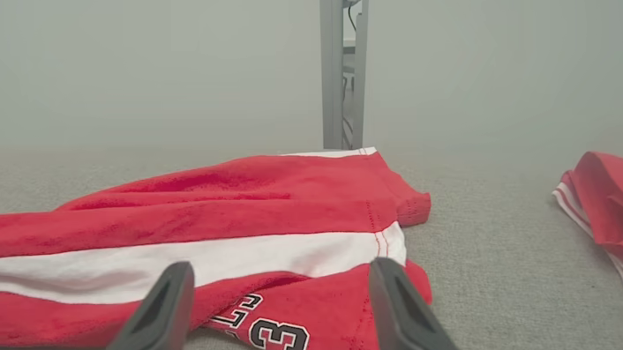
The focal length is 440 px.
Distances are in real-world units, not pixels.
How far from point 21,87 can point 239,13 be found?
47.7 cm

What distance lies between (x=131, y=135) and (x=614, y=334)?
0.821 metres

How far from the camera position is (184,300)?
0.089m

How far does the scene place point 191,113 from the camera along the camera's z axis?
812mm

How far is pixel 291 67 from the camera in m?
0.751

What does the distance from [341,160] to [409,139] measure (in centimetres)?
38.6

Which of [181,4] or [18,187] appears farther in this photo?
[181,4]

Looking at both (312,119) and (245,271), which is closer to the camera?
(245,271)

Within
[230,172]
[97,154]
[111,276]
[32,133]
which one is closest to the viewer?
[111,276]

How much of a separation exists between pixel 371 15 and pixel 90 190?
1.635 ft

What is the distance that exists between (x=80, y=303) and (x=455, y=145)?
2.177 feet

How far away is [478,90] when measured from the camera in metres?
0.720

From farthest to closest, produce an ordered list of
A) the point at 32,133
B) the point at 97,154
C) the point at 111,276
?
the point at 32,133 → the point at 97,154 → the point at 111,276

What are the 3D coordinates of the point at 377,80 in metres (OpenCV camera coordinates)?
(0.104, -0.150, 0.742)

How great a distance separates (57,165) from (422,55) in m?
0.540

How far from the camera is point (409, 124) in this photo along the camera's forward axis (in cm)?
76.3

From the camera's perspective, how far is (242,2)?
2.362 feet

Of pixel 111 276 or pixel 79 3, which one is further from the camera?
pixel 79 3

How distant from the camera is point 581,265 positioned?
0.275m

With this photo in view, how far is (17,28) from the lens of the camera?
2.601ft

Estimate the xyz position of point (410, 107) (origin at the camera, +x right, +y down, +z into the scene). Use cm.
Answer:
(16.0, -10.7, 75.1)

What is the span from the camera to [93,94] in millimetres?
826

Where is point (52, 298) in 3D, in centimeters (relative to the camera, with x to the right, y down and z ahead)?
(-14.0, 6.6, 21.8)
